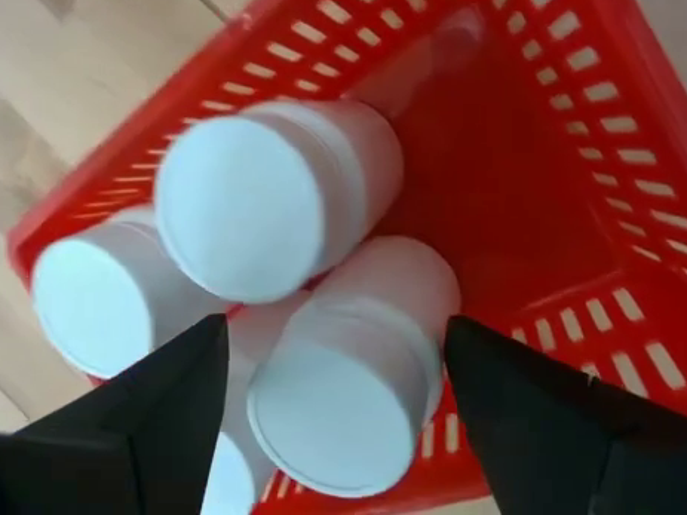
**sideways and vertical correction to aim the gripper at the basket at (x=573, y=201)?**
66 mm right, 24 mm up

**Would the gripper still be short of the basket after advancing 56 mm in the direction it points?**
No

